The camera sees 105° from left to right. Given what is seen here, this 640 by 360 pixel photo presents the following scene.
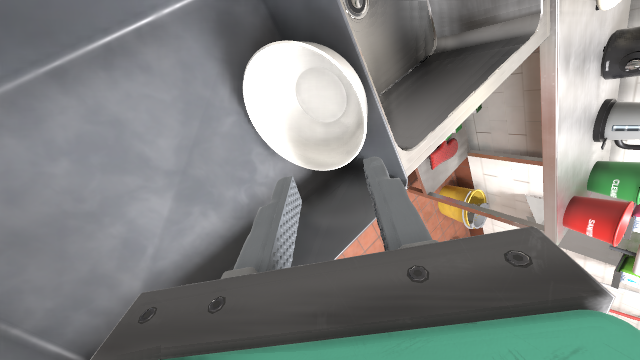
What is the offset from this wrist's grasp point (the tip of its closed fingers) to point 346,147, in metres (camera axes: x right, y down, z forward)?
(0.025, -0.040, 0.142)

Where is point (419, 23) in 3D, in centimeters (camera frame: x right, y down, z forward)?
(31.8, -50.0, 78.4)

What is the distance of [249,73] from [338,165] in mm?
139

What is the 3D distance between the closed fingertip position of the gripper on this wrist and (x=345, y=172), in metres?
0.248

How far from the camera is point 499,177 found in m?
1.861

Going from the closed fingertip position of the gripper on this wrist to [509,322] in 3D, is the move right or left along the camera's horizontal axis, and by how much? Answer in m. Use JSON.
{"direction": "right", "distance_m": 0.026}

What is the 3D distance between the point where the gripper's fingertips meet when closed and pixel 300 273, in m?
0.092

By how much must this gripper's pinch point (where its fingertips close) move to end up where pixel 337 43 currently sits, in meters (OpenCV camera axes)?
(0.011, -0.141, 0.099)

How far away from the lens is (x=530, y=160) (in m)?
1.528

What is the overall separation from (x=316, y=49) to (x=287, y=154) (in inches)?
5.59

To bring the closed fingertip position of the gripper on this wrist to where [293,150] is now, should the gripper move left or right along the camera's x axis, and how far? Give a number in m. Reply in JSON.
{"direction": "left", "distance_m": 0.042}

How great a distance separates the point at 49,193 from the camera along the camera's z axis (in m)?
0.229

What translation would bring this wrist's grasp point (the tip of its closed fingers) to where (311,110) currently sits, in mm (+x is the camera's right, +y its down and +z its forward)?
(-18, -90, 164)

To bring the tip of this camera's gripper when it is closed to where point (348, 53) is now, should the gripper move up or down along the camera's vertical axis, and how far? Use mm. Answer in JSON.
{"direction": "up", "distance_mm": 130}

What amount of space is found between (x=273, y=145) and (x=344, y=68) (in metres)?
0.143

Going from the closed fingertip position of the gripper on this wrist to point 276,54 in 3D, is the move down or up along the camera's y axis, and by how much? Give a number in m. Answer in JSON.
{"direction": "up", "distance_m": 0.131}

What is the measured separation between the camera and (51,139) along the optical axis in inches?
8.74

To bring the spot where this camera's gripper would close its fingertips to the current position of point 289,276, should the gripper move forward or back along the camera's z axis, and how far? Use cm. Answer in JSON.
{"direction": "back", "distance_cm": 8.8}

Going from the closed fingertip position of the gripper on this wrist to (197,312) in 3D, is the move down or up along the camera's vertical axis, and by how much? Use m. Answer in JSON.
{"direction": "down", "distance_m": 0.033}

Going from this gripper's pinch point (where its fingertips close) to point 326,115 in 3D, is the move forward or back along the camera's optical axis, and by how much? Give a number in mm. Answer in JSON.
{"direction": "forward", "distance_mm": 159}
